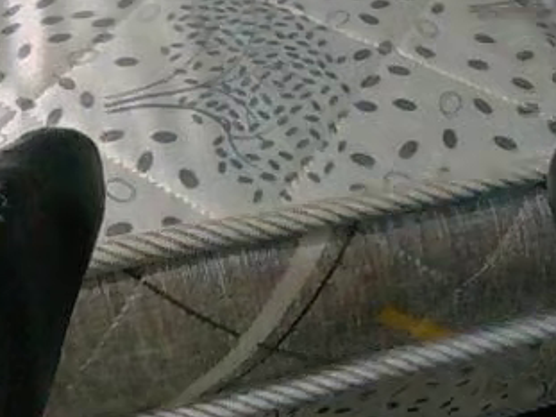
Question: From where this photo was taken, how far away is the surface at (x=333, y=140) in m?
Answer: ~0.261 meters

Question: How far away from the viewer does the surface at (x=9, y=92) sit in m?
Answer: ~0.274 meters

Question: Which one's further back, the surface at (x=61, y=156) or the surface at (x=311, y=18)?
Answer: The surface at (x=311, y=18)

